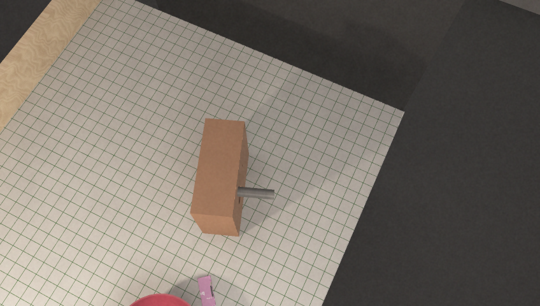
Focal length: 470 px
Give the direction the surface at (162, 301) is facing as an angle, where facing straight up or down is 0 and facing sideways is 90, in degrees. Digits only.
61
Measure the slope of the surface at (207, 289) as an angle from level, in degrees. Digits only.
0
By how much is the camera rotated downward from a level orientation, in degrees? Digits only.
68
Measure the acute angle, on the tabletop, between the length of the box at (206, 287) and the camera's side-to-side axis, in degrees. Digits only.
77
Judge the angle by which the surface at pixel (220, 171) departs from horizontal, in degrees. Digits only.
0
